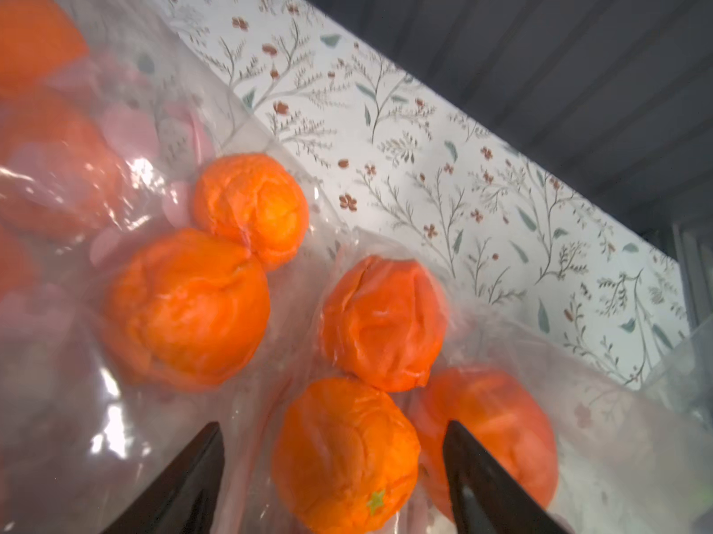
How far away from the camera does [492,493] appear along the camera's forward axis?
0.07 m

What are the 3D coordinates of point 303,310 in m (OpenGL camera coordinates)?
(-0.037, -0.028, -0.203)

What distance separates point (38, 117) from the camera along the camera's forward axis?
0.12m

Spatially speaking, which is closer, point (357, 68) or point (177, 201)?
point (177, 201)

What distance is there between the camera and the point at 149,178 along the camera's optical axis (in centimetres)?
15.0

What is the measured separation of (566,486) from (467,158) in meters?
0.28

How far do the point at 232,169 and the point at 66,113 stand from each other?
0.08 m

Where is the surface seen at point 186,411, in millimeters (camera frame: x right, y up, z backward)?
(-93, -74, -156)

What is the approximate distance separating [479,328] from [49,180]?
0.28 metres

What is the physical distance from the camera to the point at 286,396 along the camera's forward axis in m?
0.18

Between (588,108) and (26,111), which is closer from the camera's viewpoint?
(26,111)

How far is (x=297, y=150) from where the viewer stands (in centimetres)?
25.6

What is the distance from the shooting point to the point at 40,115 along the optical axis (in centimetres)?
12.3

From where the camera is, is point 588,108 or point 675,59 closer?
point 675,59

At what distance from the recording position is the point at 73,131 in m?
0.13

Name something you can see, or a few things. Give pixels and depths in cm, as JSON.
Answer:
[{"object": "orange", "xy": [344, 457], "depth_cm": 12.5}]

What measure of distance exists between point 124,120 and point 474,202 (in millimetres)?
291

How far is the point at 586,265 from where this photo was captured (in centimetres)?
33.8
